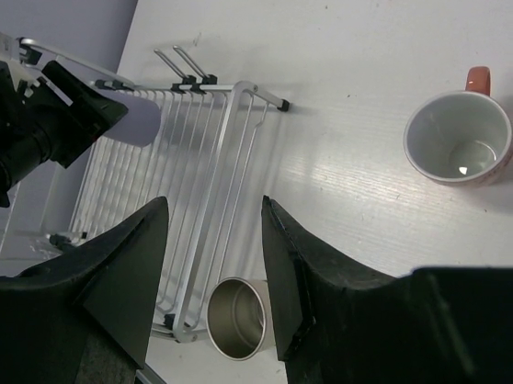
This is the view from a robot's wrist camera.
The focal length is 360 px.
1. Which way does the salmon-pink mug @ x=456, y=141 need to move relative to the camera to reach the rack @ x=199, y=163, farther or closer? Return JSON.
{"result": "farther"}
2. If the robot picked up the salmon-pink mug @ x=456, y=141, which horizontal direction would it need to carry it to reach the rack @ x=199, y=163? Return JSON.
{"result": "left"}
